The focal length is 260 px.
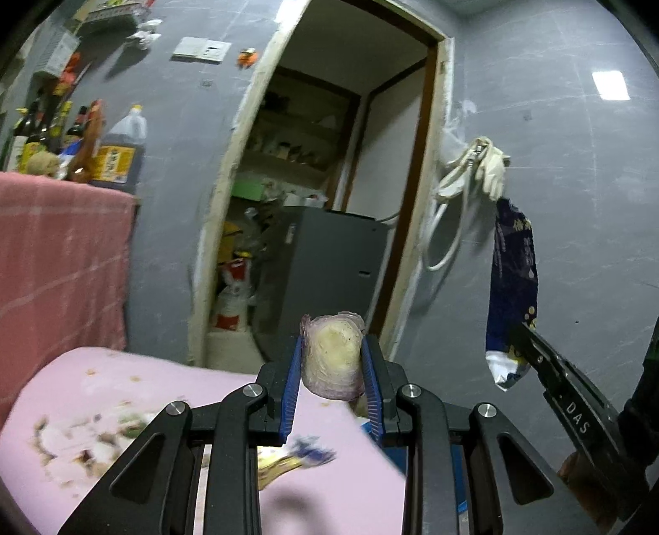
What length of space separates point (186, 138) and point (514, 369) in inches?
31.90

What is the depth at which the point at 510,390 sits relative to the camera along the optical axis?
57.1 cm

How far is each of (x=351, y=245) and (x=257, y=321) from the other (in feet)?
2.445

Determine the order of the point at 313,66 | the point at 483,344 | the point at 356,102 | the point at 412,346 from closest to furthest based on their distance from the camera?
the point at 483,344, the point at 412,346, the point at 313,66, the point at 356,102

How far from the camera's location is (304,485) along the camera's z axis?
181 mm

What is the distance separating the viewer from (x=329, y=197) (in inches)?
80.43

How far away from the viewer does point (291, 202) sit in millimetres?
1946

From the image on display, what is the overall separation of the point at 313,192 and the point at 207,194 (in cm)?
151.1

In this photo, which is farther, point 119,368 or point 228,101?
point 228,101

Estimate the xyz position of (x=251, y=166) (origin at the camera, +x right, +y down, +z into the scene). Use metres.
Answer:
(-0.597, -0.782, 1.819)

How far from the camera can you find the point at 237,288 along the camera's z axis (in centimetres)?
158.1

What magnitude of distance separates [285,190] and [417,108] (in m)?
1.173

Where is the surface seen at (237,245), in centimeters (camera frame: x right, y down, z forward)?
(-62.3, -15.4, 165.9)

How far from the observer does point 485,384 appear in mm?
658

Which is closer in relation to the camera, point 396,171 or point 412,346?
point 412,346

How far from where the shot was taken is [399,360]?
3.306 ft

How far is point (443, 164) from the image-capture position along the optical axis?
859 mm
